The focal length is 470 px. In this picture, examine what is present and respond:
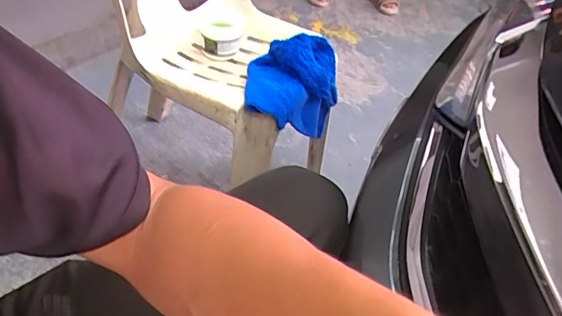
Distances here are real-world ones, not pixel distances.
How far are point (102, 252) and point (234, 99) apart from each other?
0.535 m

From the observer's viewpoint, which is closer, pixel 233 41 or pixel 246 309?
pixel 246 309

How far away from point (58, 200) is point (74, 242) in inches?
1.54

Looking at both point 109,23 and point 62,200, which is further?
point 109,23

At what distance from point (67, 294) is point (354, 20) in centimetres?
234.7

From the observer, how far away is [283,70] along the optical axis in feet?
2.926

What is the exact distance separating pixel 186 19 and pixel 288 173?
0.612 meters

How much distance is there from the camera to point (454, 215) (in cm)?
47.4

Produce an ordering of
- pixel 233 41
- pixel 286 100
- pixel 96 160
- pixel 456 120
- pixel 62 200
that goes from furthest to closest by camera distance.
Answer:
pixel 233 41, pixel 286 100, pixel 456 120, pixel 96 160, pixel 62 200

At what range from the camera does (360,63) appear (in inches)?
76.93

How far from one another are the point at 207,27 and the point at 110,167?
2.446ft

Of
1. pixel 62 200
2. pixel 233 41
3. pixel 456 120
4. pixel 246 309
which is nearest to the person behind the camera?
pixel 246 309

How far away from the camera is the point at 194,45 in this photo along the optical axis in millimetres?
1006

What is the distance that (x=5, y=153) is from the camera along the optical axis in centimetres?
22.6

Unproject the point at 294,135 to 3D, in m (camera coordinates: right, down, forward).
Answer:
(0.037, -0.063, 1.317)

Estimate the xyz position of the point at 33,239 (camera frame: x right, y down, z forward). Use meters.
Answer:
(-0.132, 0.043, 0.253)

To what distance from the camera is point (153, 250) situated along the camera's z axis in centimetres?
28.7

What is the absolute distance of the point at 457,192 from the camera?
469mm

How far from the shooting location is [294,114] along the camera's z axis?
823mm

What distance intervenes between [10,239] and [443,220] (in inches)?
15.50

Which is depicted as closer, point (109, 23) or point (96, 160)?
point (96, 160)

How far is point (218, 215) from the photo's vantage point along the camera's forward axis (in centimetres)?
26.7

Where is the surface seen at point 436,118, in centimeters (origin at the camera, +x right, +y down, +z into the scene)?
(17.8, -4.6, 54.3)
